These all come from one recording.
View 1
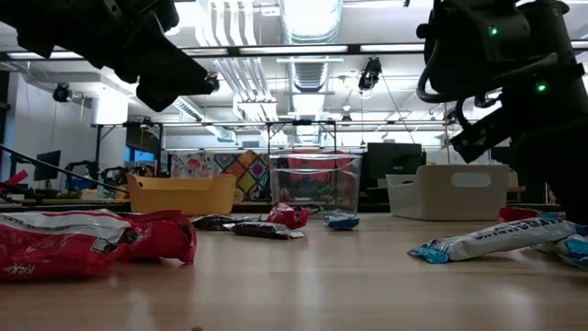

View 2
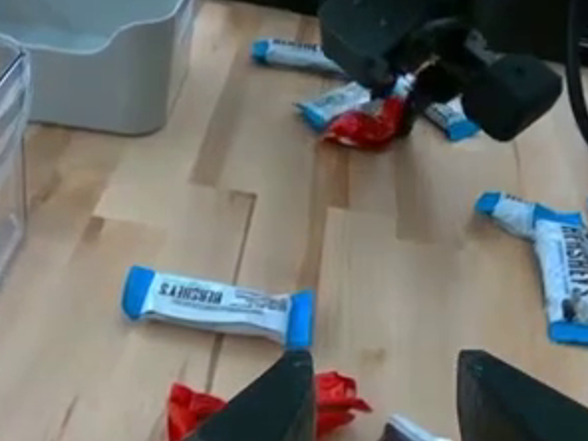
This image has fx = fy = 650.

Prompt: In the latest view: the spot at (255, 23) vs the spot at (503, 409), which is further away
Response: The spot at (255, 23).

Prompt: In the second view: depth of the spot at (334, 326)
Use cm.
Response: Roughly 32.6 centimetres.

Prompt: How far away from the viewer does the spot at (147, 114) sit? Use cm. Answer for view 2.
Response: Roughly 42.0 centimetres.

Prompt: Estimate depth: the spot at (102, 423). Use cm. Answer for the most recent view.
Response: Roughly 26.8 centimetres.

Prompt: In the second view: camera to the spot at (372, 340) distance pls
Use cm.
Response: Roughly 32.0 centimetres.

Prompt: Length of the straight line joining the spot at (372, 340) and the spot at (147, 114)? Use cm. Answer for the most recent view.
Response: Roughly 20.9 centimetres.

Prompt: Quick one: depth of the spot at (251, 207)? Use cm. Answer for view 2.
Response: Roughly 38.9 centimetres.

